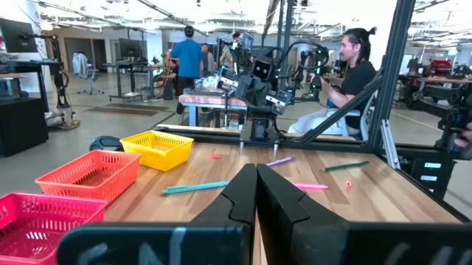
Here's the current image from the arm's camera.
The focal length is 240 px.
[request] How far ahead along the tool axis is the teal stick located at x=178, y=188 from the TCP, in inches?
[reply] The teal stick located at x=178, y=188: 12.6 inches.
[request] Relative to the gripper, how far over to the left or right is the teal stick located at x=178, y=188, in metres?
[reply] 0.132 metres left, roughly.
